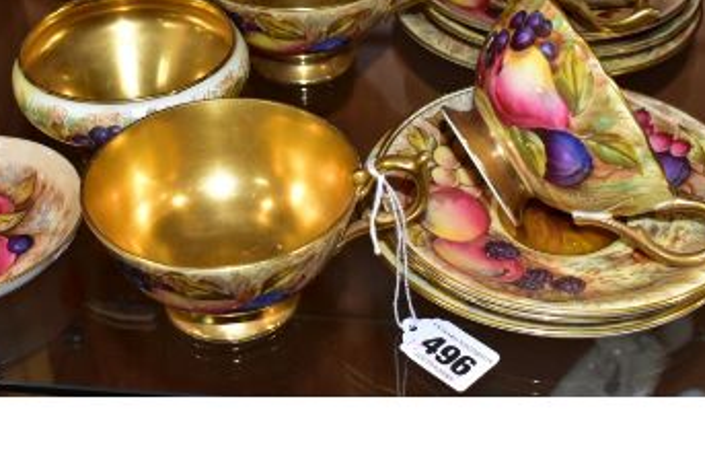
* **camera-to-spot at pixel (590, 112) distance:** 0.62 m
* **3D distance between the string tag at (426, 332) and the painted fruit saucer at (572, 278):** 0.06 m
* **the gold footed bowl at (231, 210) camera distance:** 0.68 m
